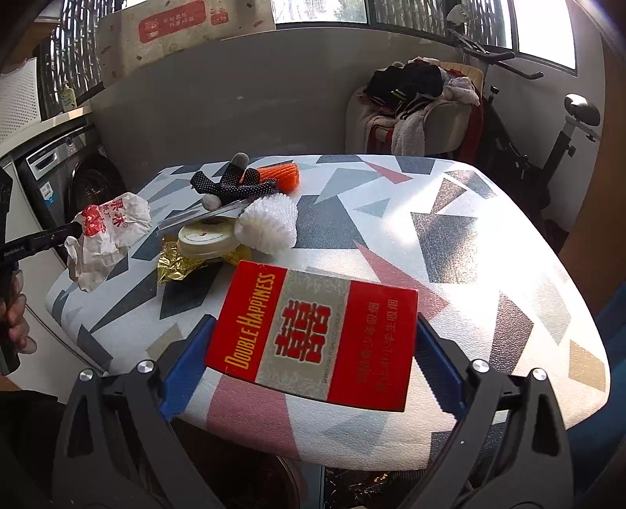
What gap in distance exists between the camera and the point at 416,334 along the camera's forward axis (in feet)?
0.320

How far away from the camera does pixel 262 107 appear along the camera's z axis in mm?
1061

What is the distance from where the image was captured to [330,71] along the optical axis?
1.002m

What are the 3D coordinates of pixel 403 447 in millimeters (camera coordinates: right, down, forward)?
(67, 146, 125)

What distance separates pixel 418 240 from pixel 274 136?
113.1 cm

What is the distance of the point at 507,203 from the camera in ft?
1.136

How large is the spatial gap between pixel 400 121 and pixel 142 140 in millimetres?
1282

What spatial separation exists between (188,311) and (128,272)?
17.2cm

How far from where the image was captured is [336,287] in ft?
0.340

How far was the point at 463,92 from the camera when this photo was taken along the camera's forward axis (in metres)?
0.680

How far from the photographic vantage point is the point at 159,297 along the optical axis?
261mm

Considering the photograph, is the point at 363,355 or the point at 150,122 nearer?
the point at 363,355

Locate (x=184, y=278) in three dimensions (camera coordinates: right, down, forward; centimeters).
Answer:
(-16.8, 3.6, 28.3)

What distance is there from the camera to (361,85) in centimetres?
108.0

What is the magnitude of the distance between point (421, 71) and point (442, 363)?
1073mm

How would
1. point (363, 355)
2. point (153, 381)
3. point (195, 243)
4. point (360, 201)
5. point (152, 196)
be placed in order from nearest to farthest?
point (153, 381) → point (363, 355) → point (195, 243) → point (360, 201) → point (152, 196)

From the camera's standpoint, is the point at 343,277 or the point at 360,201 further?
the point at 360,201

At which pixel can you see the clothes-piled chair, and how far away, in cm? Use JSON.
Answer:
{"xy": [422, 114], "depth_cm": 74.5}
